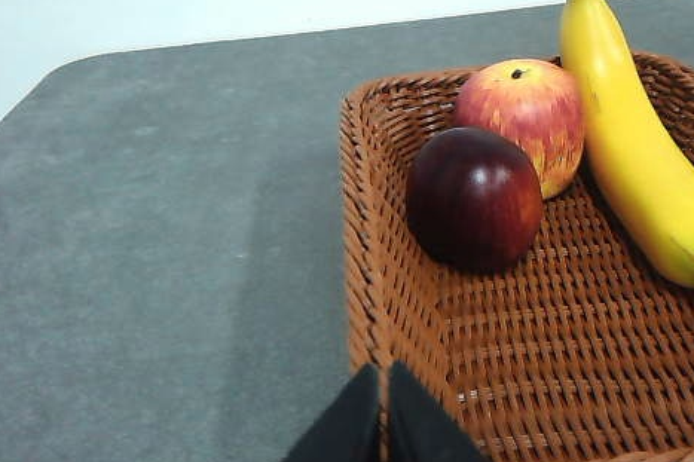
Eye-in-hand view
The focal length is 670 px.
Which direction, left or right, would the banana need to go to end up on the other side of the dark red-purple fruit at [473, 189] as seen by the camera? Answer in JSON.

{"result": "left"}

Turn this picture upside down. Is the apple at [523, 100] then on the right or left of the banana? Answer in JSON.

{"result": "right"}

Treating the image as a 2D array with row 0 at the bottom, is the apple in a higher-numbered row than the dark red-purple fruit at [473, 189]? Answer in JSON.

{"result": "yes"}

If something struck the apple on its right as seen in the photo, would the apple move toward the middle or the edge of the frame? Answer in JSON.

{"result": "the middle"}

